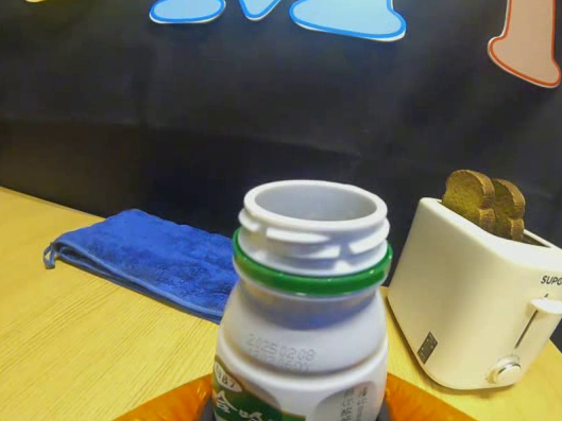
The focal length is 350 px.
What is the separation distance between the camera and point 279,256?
72mm

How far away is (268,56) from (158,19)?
0.638ft

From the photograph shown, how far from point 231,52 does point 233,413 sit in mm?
463

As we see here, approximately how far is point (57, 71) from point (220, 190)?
41.5 centimetres

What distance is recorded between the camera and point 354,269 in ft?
0.234

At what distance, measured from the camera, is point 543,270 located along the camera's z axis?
19.0 centimetres

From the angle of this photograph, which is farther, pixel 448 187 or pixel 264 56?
pixel 264 56

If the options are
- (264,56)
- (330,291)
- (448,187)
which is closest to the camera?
(330,291)

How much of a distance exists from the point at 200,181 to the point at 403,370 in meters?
0.393

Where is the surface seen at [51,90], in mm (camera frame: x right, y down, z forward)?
(-428, -260, 485)

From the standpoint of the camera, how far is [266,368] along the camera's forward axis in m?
0.078

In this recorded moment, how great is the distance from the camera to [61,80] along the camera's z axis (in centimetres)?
47.5

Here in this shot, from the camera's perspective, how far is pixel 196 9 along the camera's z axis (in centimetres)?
40.0

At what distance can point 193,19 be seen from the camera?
406 millimetres

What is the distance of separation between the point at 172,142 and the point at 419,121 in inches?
13.83

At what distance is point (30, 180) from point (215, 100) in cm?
47.2

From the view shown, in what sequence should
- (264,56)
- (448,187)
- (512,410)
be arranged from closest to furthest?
(512,410)
(448,187)
(264,56)

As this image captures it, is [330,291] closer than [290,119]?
Yes

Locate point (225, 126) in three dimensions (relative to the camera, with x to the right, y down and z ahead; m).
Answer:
(-0.077, -0.133, 0.454)

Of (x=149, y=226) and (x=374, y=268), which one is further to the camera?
(x=149, y=226)

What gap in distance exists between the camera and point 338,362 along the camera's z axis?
0.246ft

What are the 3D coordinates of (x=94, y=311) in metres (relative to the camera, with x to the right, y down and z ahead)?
(-0.196, 0.116, 0.298)

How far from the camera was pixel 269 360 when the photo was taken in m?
0.076
